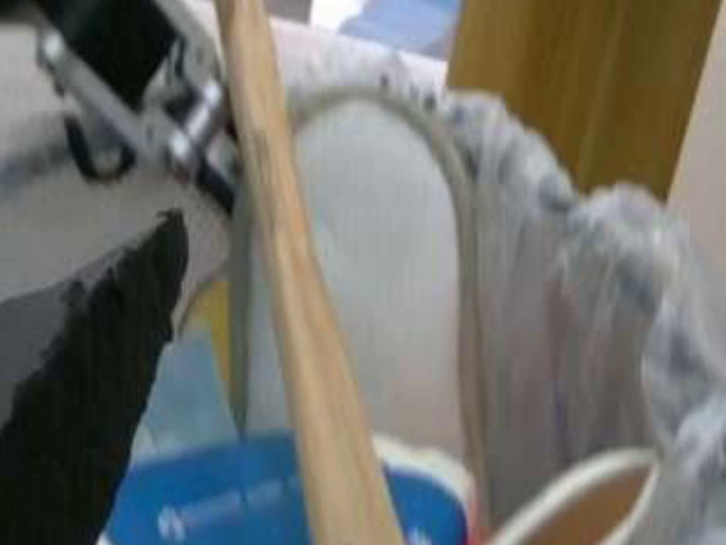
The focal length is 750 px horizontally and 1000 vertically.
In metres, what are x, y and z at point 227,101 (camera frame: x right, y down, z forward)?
(-0.040, -0.039, 0.229)

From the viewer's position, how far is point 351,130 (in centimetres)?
22.7

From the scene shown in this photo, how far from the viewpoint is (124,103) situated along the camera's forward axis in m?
0.219

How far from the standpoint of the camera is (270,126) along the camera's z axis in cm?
21.4

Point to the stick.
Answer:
[308, 429]

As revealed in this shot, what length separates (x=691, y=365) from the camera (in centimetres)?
18.1

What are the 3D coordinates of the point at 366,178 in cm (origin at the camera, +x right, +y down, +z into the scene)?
(0.2, -2.2, 23.0)

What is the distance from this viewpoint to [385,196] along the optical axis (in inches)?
9.13

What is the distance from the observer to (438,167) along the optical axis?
233 mm

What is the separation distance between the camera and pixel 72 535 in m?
0.092

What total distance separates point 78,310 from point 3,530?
0.074 ft

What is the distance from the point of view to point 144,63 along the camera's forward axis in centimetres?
21.9
